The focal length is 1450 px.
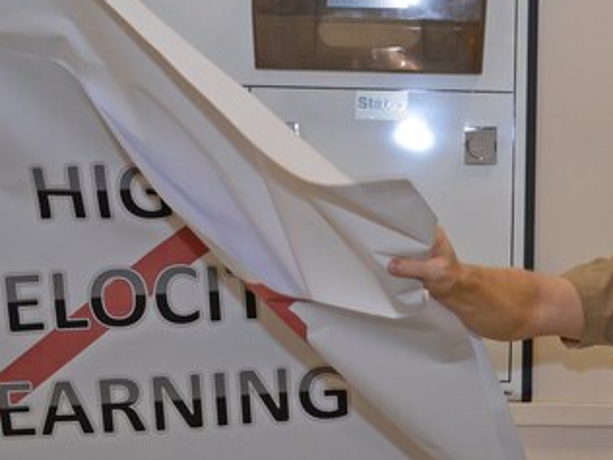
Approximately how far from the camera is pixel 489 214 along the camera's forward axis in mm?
3194

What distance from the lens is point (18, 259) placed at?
6.14ft

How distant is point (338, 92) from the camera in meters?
3.19

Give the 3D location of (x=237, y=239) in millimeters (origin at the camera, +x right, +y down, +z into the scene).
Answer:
(-86, 12, 1811)

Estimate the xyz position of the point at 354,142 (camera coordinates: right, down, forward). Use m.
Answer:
(0.10, -0.19, 3.20)

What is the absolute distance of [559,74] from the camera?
321cm

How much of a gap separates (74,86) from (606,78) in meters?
1.67

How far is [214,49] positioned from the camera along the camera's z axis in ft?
10.4

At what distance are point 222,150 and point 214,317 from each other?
24 cm

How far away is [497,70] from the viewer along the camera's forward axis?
10.5ft

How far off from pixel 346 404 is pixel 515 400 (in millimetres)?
1334

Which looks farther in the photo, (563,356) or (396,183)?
(563,356)

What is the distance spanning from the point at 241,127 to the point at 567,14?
5.35 feet

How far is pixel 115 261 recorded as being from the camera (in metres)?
1.89

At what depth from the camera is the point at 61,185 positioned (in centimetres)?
187

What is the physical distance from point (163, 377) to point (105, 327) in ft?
0.33

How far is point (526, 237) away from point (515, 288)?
1092 mm

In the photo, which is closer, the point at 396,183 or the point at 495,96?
the point at 396,183

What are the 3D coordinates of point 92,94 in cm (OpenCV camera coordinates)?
(-27, -17, 182)

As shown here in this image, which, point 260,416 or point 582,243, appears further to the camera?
point 582,243

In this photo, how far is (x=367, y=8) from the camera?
3159 millimetres
